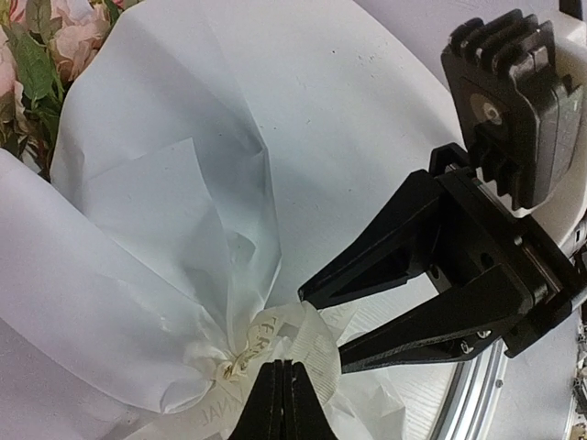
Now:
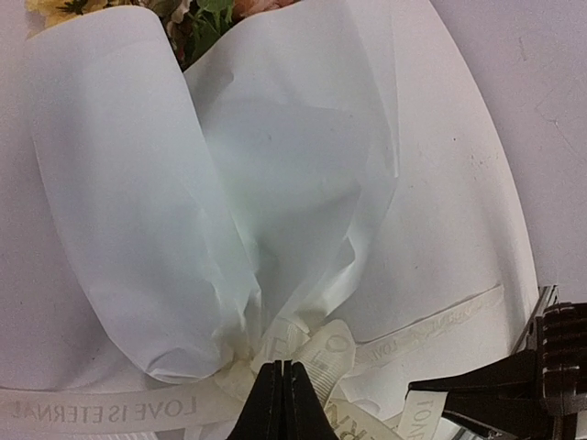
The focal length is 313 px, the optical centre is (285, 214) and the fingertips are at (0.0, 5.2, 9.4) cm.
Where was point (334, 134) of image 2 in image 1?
[169, 170]
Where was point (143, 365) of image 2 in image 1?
[155, 408]
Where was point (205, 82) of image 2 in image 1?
[71, 164]
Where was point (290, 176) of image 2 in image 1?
[161, 216]
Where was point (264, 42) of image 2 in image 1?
[90, 108]
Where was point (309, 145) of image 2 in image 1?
[158, 187]
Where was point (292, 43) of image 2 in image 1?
[112, 94]
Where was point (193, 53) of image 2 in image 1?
[50, 137]
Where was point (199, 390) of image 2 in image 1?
[216, 398]
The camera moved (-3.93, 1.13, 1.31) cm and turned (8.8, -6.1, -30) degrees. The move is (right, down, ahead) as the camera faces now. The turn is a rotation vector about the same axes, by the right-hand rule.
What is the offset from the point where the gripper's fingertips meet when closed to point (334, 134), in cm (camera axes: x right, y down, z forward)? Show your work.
Same point in image 1: (169, 170)
Lens distortion: small
Corrected for the turn = (169, 170) rotated by (-8.8, 6.1, 30) degrees = (230, 176)
Shift in x = 230 - 334 = -104 px
Pixels from centre = 230 - 285 = -55 px
Depth = (focal length · move right - pixels from centre · move ahead) / shift = (313 · (-3.93) - (-55) · 1.31) / (-104) = (-1230.09 - (-72.05)) / (-104) = -1158.04 / (-104) = 11.1 cm
Right of the camera = (x - centre x) · depth / focal length = (334 - 285) · 11.1 / 313 = 1.7 cm
Down from the camera = (y - centre y) · depth / focal length = (134 - 214) · 11.1 / 313 = -2.8 cm
From the fingertips = (right, down, depth) - fingertips = (1.7, -2.8, 11.1) - (0.0, 5.2, 9.4) = (1.7, -8.0, 1.7) cm
Between the fingers? no
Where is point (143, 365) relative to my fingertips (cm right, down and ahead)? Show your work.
Same point in image 1: (155, 408)
Lens distortion: too large to triangulate
Depth ≈ 11.0 cm
Right of the camera ≈ -5.9 cm
Down from the camera ≈ 6.3 cm
From the fingertips = (right, down, depth) - fingertips = (-5.9, 6.3, 11.0) - (0.0, 5.2, 9.4) = (-5.9, 1.1, 1.6) cm
Between the fingers? no
